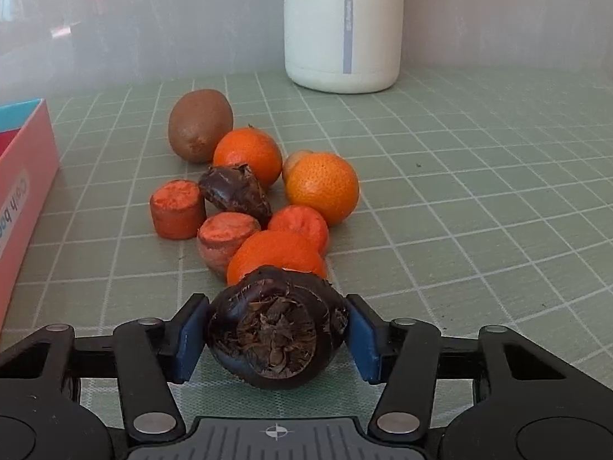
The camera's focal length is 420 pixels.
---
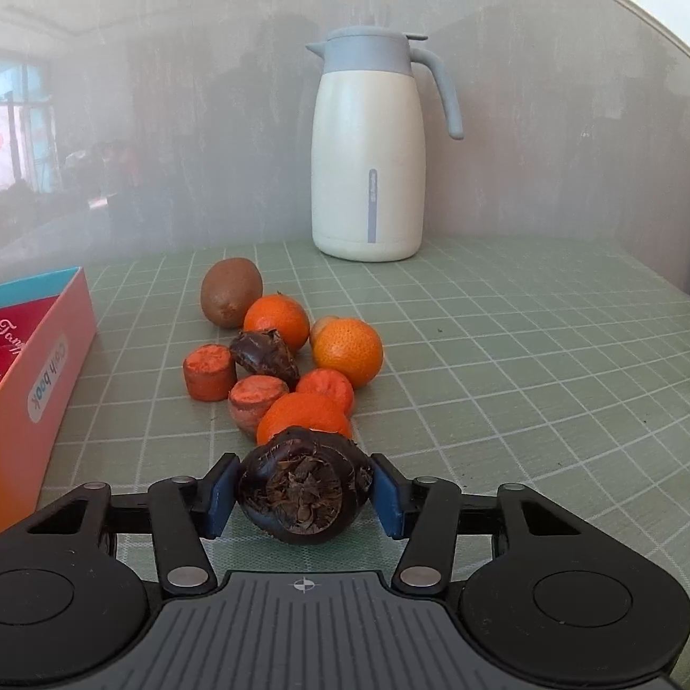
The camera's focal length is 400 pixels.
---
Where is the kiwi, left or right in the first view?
left

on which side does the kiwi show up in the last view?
left

